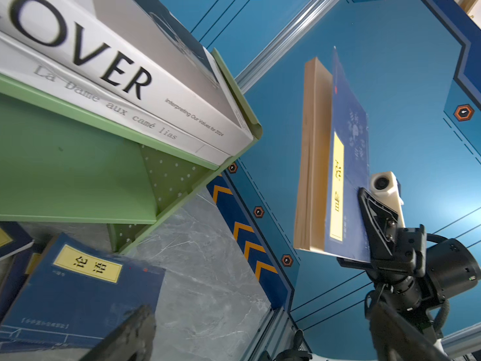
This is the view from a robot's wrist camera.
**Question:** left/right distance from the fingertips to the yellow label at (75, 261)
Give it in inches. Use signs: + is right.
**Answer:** -11.3

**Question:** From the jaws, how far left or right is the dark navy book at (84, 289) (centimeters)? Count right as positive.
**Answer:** -26.9

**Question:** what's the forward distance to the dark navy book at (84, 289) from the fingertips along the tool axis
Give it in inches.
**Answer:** 6.9

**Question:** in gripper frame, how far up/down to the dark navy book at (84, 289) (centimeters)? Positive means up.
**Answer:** -18.5

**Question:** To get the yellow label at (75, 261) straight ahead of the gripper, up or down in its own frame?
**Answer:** down

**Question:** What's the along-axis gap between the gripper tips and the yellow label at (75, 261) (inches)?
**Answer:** 7.9

